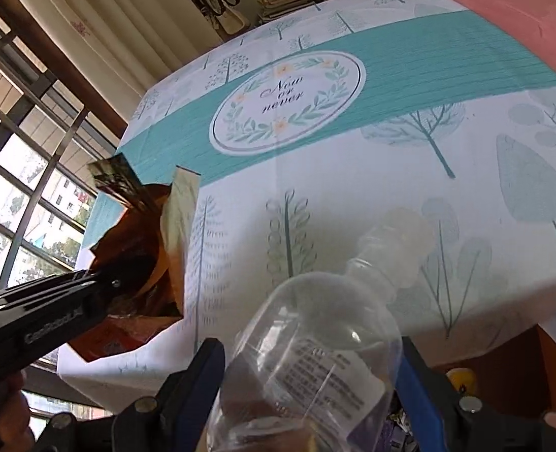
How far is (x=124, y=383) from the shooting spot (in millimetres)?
258

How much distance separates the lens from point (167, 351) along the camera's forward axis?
23.0cm

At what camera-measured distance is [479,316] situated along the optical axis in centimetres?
14.8

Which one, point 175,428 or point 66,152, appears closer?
point 175,428

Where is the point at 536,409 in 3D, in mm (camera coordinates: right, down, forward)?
(628, 434, 458)

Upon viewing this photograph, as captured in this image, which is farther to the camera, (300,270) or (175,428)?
(300,270)

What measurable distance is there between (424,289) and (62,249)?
2.525 feet

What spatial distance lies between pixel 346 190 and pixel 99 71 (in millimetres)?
763

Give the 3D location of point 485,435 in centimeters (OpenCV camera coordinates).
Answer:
(5.1, 5.1, 5.1)

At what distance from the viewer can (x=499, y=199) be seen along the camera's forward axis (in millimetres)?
171

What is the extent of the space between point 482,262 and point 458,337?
0.164ft

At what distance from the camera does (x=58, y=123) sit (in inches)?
26.60

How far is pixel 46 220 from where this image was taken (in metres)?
0.60

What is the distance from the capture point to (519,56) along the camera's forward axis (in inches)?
9.04

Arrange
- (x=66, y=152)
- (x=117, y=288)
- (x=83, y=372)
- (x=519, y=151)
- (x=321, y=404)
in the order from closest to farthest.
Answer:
(x=321, y=404)
(x=117, y=288)
(x=519, y=151)
(x=83, y=372)
(x=66, y=152)

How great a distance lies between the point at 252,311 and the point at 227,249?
6.4cm

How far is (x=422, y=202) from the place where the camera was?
7.76 inches

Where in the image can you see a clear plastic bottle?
(305, 368)
